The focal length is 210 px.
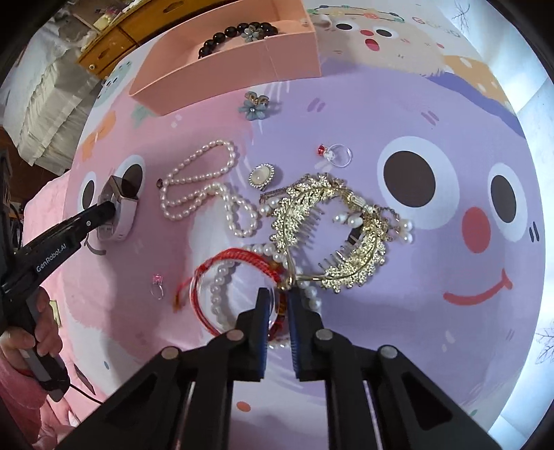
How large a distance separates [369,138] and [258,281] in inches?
4.87

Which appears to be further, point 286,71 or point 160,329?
point 160,329

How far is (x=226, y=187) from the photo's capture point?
0.479 ft

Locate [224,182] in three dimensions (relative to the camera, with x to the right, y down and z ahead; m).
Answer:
(-0.038, -0.041, 0.147)

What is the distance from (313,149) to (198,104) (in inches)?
4.82

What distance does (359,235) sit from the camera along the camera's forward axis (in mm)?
123

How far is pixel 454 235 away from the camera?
0.354 feet

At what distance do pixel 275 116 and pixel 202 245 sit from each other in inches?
4.38

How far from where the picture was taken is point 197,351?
2.57 inches

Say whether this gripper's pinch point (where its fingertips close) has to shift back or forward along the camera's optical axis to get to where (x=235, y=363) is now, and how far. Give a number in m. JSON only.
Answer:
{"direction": "back", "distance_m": 0.066}

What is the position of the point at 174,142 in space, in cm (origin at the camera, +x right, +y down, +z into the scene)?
(-9.5, -8.8, 16.3)

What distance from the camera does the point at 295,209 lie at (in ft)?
0.427

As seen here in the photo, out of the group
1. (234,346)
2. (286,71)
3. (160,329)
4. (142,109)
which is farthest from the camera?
(142,109)

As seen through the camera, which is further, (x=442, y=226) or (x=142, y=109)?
(x=142, y=109)

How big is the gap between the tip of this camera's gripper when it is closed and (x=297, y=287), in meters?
0.019

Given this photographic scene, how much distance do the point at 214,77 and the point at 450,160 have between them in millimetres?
197

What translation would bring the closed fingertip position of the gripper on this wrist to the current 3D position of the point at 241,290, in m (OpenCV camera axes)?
(-0.026, -0.001, 0.009)

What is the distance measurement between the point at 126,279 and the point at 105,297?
59mm

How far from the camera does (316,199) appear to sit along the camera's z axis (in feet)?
0.422

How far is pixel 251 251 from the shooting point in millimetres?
137

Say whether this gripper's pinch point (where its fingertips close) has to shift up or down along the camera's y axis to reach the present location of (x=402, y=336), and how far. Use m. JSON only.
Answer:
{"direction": "down", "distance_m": 0.029}

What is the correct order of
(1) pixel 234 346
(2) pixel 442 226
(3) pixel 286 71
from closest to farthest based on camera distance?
1. (1) pixel 234 346
2. (2) pixel 442 226
3. (3) pixel 286 71

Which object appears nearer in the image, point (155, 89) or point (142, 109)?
point (155, 89)

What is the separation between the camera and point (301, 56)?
0.373 feet

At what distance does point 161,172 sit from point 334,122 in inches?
5.92

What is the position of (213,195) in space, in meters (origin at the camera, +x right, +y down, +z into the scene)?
(-0.047, -0.031, 0.148)

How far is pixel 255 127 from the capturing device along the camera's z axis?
14.5 centimetres
